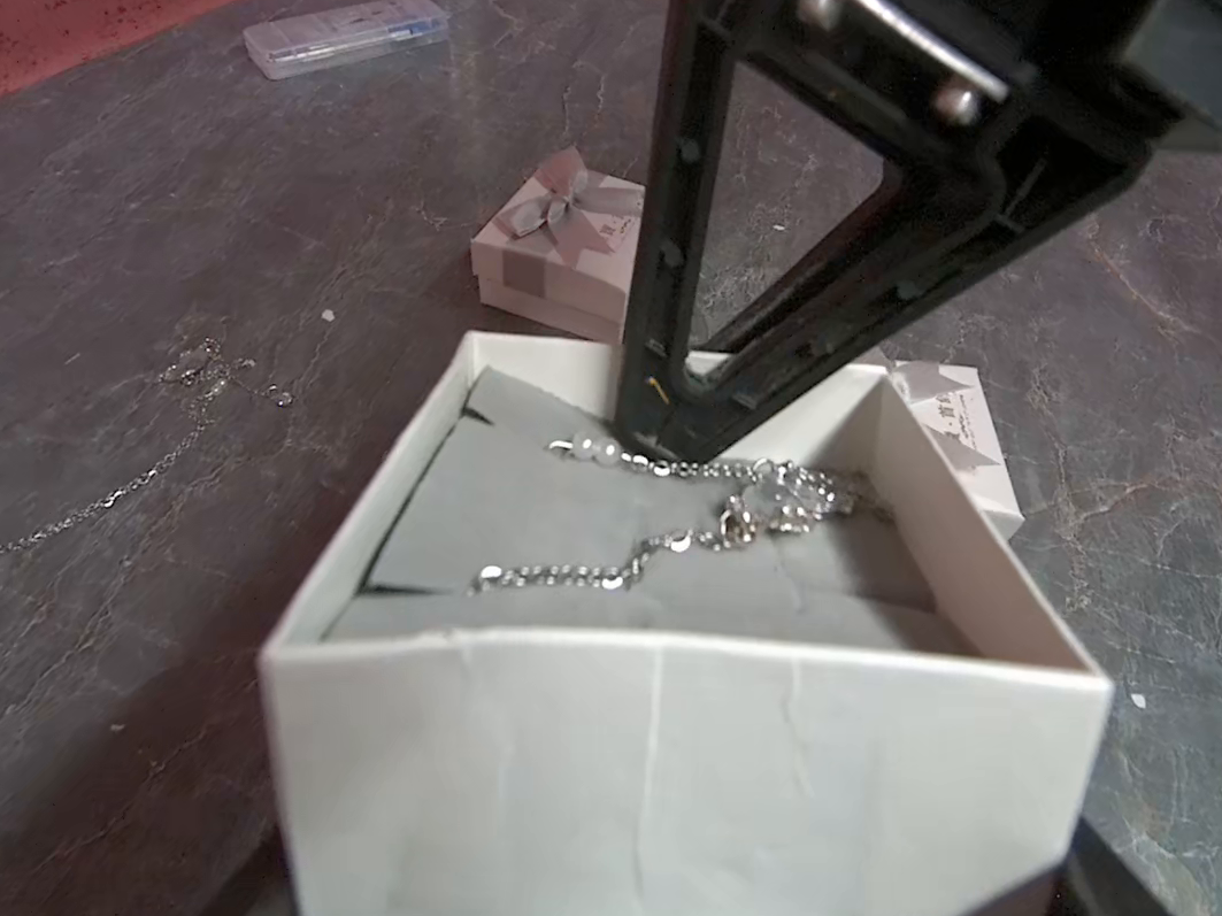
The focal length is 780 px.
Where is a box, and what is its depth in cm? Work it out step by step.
Location: (584, 795)
Endpoints: (270, 640), (1091, 661)
Apparent span = √((1091 - 270)² + (661 - 640)²) = 821 px
True span ≈ 7.1 cm
Distance = focal length · true span / apparent span = 780 · 7.1 / 821 = 6.7 cm
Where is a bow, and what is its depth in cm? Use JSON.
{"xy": [584, 192], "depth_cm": 36.8}
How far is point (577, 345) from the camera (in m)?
0.13
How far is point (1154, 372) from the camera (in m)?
0.38
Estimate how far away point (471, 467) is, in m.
0.11
